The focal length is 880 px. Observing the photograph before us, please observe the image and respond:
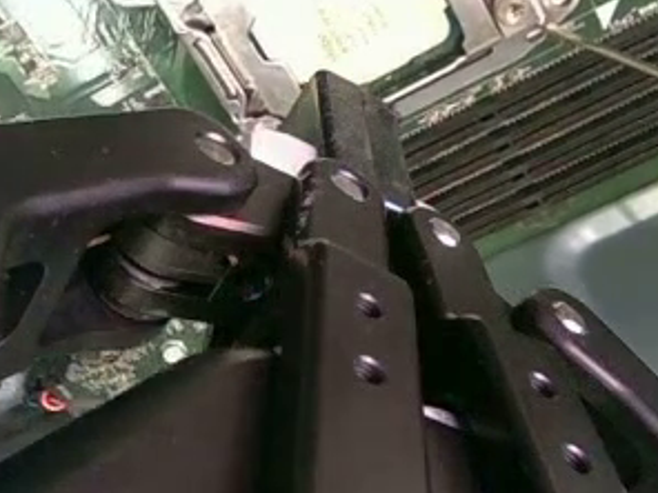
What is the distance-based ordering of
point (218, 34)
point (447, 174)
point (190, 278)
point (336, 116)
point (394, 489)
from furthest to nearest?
point (447, 174) > point (218, 34) > point (336, 116) > point (190, 278) > point (394, 489)

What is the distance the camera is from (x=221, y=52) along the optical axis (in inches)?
8.76

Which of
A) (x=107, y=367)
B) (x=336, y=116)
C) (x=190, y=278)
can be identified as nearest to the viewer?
(x=190, y=278)

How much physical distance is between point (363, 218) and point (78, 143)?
41 millimetres

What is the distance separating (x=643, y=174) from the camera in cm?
25.3

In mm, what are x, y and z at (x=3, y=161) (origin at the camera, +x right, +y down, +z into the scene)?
(-33, -9, 87)

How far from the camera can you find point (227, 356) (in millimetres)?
87

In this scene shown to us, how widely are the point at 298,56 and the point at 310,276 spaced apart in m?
0.137

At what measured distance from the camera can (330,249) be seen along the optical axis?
0.100 m

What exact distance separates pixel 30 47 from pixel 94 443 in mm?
180

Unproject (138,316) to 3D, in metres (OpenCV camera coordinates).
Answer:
(-0.024, 0.009, 0.109)

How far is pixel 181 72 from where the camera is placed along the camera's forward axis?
0.231 metres

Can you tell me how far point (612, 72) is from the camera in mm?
235

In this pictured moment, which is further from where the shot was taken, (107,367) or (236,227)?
(107,367)

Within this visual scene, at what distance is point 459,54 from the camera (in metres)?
0.226

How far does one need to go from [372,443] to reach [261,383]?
0.015 metres

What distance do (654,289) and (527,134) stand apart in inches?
2.05

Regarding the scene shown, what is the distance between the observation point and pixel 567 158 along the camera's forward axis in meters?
0.247

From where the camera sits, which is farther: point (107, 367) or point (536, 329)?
point (107, 367)

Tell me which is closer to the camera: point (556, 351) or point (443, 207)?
point (556, 351)

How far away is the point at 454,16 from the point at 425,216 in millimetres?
104

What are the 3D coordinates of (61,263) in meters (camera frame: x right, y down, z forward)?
(-0.029, 0.002, 0.095)

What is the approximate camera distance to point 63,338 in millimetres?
101
